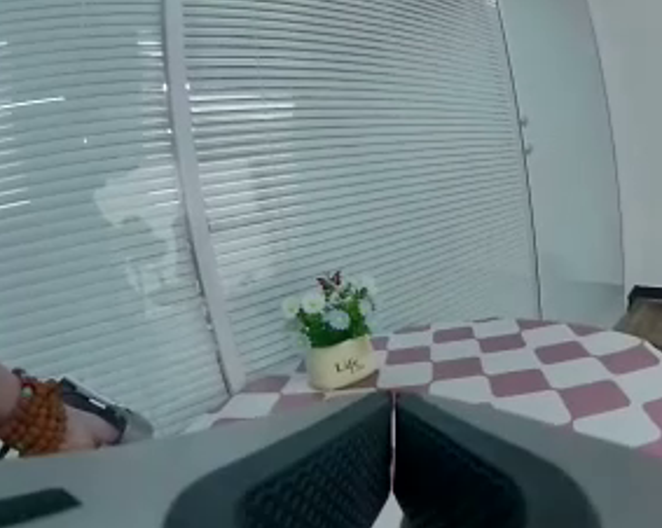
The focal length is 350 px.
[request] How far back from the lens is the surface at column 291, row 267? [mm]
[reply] 749
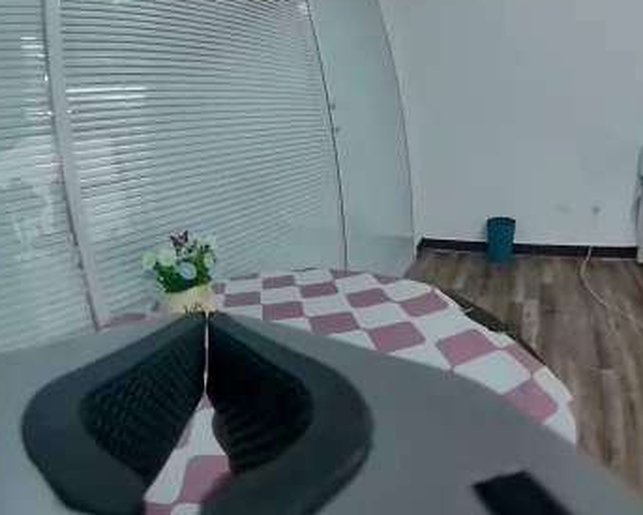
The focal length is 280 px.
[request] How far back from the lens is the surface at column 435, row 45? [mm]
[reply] 1808
